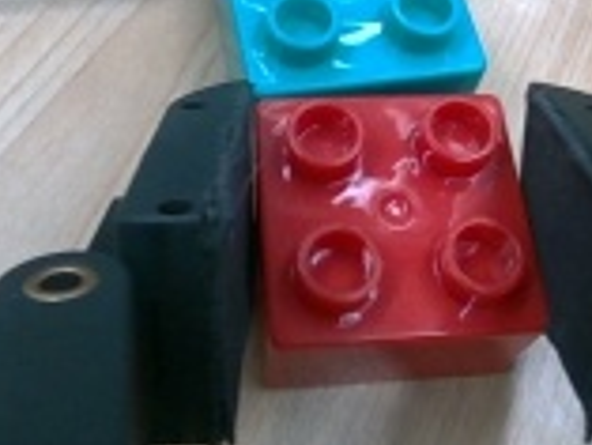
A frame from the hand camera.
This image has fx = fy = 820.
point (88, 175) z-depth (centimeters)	11.6
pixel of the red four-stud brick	(397, 231)
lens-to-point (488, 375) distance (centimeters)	10.7
